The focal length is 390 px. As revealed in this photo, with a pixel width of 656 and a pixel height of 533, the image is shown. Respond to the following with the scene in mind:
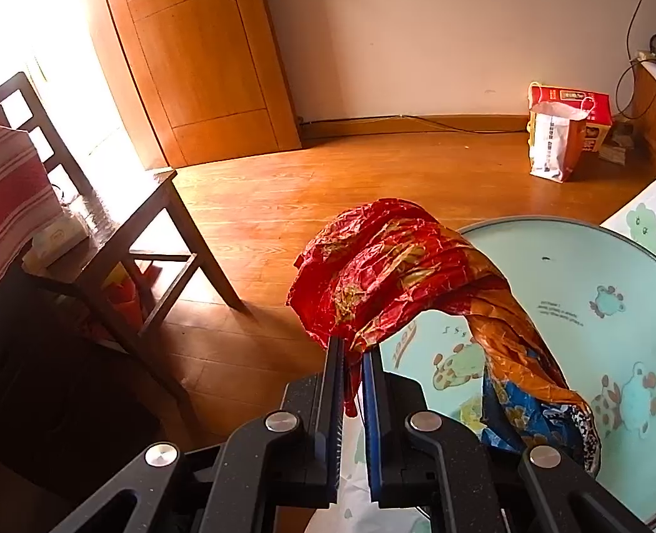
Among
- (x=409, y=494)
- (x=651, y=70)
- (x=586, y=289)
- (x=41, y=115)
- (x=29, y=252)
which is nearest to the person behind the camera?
(x=409, y=494)

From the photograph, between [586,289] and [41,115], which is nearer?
[586,289]

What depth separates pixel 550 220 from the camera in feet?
0.802

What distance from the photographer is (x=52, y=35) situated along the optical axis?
2.037 metres

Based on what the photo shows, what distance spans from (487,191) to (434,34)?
709 mm

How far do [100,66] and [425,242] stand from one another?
2.212 metres

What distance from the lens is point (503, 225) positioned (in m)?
0.253

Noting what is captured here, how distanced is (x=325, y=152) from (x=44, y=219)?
1.363 metres

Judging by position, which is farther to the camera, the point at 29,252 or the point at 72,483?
the point at 29,252

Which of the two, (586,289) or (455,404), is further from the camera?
(455,404)

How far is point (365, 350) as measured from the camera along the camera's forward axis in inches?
4.24

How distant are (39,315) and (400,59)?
156.6cm

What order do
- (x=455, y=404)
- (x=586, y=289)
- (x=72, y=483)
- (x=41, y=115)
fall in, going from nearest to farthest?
(x=586, y=289) < (x=455, y=404) < (x=72, y=483) < (x=41, y=115)

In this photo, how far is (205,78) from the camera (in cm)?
157.1

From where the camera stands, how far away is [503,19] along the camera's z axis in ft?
3.967

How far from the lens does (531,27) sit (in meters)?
1.190

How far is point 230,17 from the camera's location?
134.0 centimetres

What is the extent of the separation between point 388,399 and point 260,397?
86.2cm

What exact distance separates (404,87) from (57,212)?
4.851 ft

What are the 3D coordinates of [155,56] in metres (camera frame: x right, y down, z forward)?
(-0.845, -0.989, 1.518)

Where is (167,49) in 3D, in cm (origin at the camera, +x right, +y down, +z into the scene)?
(-76.4, -99.8, 148.0)

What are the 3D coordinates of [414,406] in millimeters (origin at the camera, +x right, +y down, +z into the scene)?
(21, 35, 89)

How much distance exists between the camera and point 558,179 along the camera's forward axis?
3.974 ft
